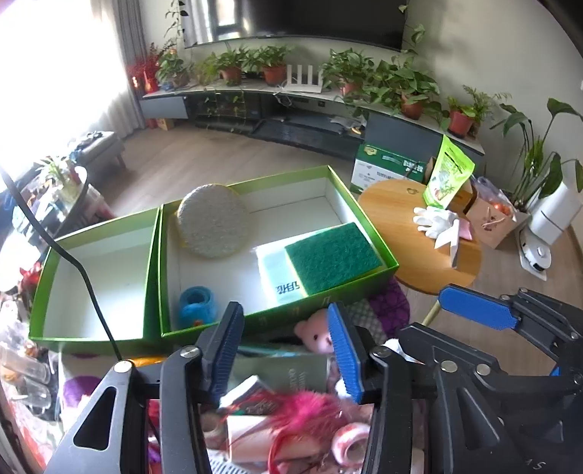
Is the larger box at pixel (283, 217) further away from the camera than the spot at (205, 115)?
No

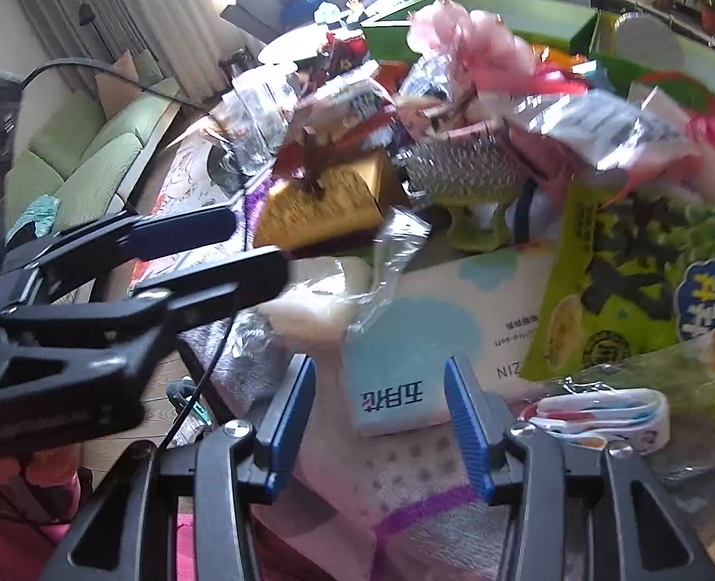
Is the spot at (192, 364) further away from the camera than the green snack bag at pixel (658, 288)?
Yes

